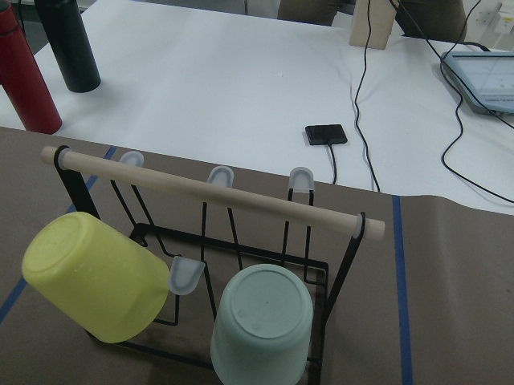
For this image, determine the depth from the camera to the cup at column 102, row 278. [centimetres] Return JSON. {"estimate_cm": 24.7}
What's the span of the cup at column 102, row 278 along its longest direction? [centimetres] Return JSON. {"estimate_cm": 10.2}
